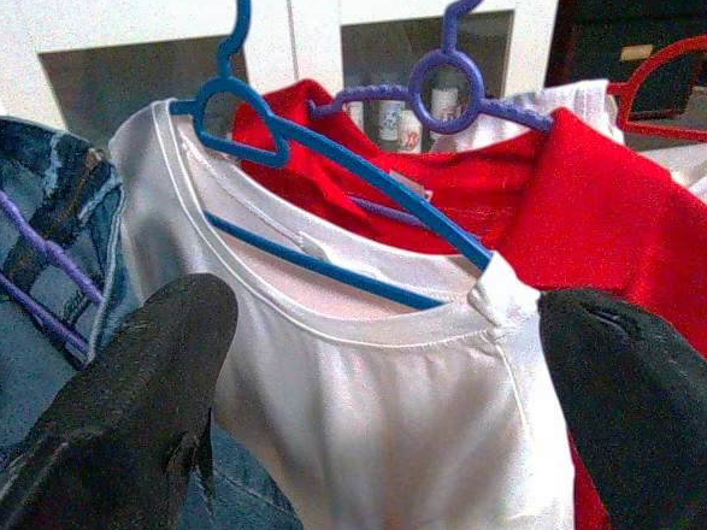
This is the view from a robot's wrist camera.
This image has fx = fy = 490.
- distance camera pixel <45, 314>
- Around 22.1 cm
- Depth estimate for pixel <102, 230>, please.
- Around 21.9 cm
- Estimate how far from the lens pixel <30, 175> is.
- Around 22.0 cm
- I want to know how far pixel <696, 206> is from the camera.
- Around 20.5 cm
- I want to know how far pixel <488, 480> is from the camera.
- Around 23.1 cm
